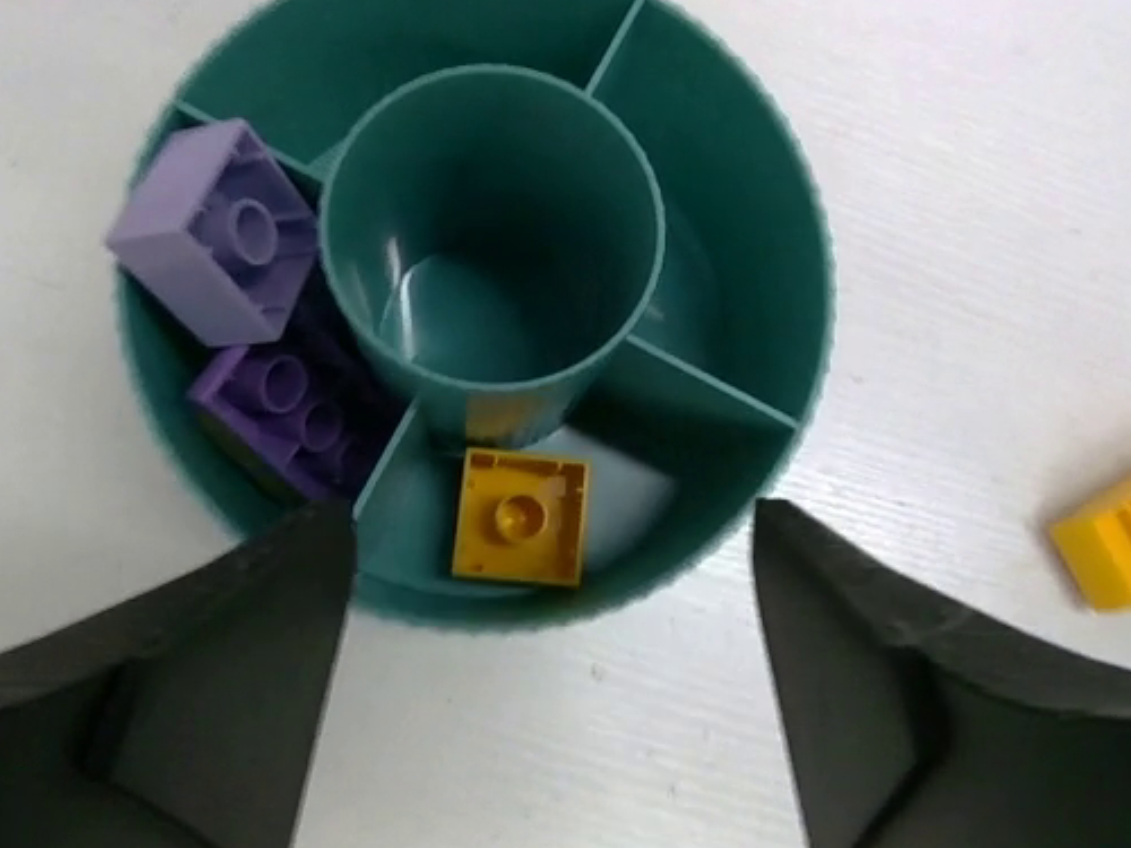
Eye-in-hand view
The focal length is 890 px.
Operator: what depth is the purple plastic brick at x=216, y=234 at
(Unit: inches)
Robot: It's 7 in away.
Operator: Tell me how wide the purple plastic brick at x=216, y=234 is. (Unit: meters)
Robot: roughly 0.04 m
